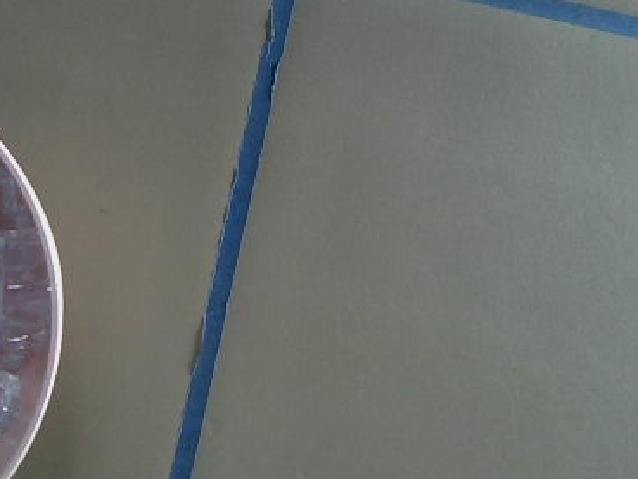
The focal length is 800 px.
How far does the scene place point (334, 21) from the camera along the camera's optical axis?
0.380 m

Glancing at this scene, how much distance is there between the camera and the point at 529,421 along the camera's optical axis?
40.0 cm

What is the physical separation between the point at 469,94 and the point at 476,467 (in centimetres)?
18.1

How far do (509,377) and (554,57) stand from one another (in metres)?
0.156

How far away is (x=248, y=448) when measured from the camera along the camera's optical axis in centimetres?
38.7

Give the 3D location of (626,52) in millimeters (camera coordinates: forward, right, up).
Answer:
(395, 147, 90)

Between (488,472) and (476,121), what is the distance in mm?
170

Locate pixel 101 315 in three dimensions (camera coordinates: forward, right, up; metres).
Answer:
(0.376, -0.104, -0.036)

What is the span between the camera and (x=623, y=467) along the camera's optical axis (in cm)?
40.6

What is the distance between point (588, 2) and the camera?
1.285ft

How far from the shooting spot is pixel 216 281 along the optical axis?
0.381 metres

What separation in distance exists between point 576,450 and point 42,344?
25.9 cm

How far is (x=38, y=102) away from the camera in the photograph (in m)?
0.369

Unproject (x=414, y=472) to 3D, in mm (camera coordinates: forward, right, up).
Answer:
(396, 46, -113)

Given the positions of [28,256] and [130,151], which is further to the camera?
[130,151]

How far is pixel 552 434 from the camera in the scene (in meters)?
0.401

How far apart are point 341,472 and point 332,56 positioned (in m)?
0.201

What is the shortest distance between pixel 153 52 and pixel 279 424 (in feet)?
0.618

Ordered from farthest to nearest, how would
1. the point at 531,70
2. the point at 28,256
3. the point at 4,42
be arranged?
the point at 531,70, the point at 4,42, the point at 28,256

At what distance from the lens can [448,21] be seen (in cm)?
38.5

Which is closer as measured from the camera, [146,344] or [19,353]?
[19,353]

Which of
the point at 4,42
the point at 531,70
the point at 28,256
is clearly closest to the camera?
the point at 28,256
